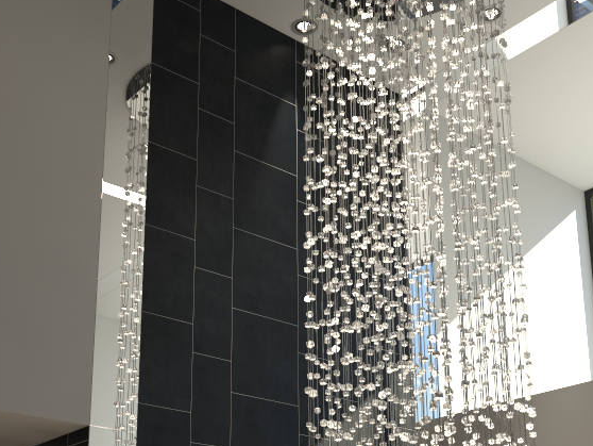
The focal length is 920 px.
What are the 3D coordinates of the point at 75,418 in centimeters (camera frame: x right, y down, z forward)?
(-120, 105, 484)

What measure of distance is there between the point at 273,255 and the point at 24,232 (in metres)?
1.78

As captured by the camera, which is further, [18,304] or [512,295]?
[512,295]

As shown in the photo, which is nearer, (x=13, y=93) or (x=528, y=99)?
(x=13, y=93)

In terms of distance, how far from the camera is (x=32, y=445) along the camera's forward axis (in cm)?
534

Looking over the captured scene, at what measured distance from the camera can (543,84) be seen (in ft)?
25.2

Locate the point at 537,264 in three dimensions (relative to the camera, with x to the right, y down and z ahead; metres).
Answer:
(2.16, 0.38, 8.35)

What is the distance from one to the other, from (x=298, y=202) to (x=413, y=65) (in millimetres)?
1626

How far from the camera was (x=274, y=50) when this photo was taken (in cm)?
693

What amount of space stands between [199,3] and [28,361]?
2916mm

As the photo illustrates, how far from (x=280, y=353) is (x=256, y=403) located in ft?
1.37

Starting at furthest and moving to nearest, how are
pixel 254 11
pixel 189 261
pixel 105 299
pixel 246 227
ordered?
pixel 254 11 > pixel 246 227 > pixel 189 261 > pixel 105 299

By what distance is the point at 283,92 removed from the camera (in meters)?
6.85

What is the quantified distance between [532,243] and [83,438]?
4914mm

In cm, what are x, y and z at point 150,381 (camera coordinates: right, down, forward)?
(-85, 91, 524)

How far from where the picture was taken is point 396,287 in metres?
6.00

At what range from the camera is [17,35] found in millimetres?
5495

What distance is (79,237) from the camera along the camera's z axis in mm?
5274

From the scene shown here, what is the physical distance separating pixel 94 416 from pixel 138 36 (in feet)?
8.22

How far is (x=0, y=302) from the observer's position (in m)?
4.81

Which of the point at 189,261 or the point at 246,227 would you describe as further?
the point at 246,227

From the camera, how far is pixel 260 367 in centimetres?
582

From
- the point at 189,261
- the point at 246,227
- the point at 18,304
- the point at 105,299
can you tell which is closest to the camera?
the point at 18,304
